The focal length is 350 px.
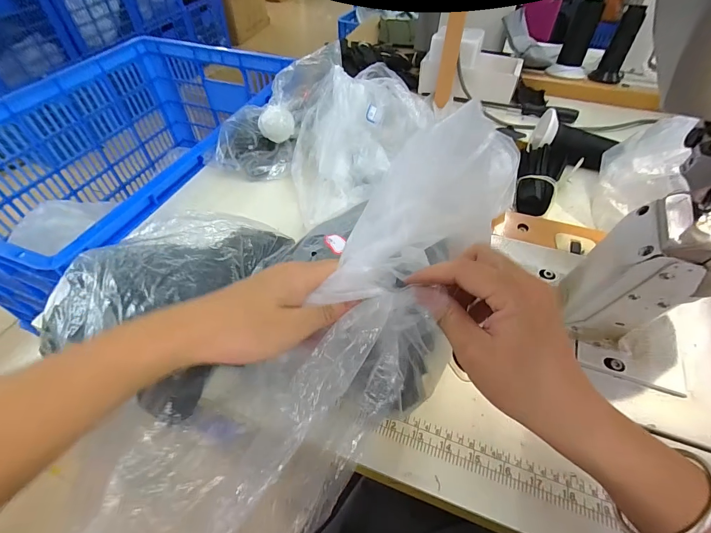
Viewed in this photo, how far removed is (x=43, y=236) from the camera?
2.114ft

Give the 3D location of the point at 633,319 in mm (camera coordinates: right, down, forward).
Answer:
(238, 45, 297)

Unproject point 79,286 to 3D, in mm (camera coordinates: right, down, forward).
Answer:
(-237, 18, 299)

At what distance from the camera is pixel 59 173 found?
0.773 m

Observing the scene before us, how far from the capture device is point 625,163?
363mm

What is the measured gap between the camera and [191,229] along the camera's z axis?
1.101 feet

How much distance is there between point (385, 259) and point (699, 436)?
0.334 metres

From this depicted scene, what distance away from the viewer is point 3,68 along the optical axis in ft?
5.000

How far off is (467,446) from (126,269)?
32.8 centimetres

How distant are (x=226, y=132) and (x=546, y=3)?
4.472 ft

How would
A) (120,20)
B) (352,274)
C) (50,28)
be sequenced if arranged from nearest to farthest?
(352,274) → (50,28) → (120,20)

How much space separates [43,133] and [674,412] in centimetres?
110.9

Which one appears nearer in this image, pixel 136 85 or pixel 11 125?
pixel 11 125

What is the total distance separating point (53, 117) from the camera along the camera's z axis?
2.421 feet

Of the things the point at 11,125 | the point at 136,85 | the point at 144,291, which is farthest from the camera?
the point at 136,85

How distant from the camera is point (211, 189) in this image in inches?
20.67

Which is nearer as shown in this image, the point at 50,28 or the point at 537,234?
the point at 537,234

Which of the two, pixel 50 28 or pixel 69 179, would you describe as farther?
pixel 50 28

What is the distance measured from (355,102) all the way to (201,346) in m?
0.402

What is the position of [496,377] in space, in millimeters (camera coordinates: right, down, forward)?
(78, 61, 192)

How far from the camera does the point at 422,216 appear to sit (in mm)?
240

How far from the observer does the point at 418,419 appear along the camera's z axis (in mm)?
325

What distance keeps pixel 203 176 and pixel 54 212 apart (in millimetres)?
355
